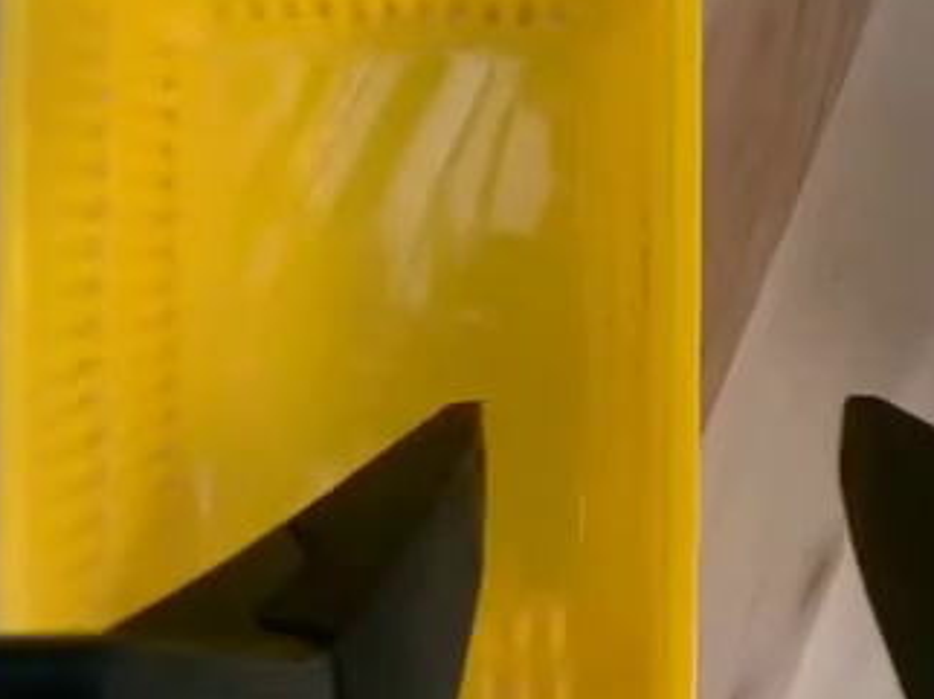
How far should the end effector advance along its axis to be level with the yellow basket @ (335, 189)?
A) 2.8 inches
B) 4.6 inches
B)
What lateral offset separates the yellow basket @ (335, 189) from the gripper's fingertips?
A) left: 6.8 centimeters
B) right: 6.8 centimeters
A)
